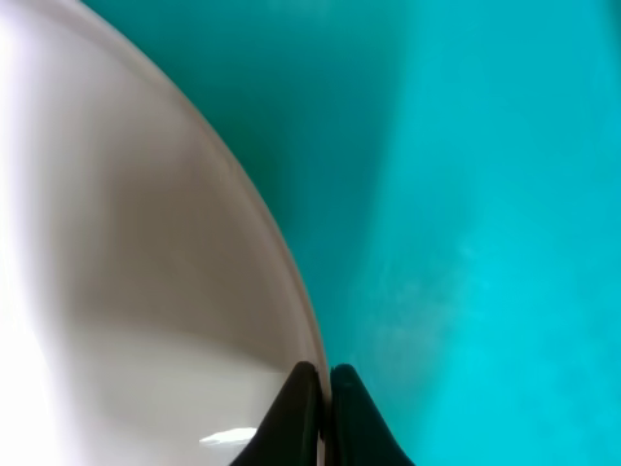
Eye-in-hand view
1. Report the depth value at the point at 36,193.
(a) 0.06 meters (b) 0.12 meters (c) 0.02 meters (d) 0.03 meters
(b)
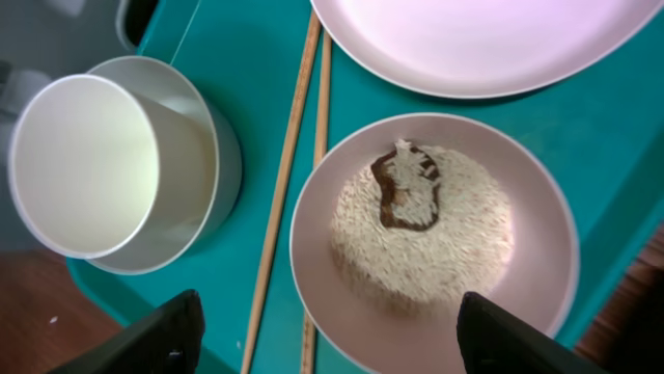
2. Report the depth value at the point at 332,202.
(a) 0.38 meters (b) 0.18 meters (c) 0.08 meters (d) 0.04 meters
(b)
